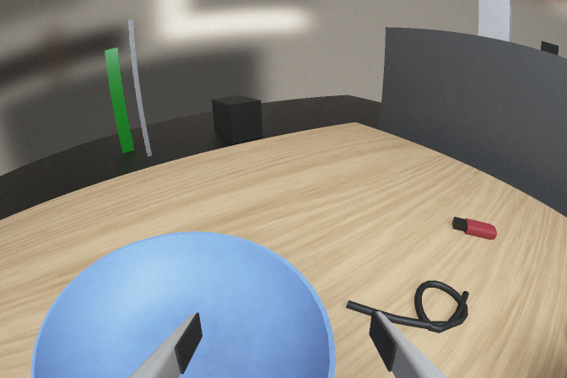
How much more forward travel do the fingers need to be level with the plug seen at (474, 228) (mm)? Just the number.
144

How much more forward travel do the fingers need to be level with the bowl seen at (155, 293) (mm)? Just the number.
78

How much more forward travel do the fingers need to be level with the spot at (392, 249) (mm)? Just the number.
139

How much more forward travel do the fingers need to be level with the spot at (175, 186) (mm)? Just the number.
262

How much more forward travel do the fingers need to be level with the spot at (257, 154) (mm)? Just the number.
361

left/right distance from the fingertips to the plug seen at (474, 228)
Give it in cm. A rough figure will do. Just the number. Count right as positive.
21

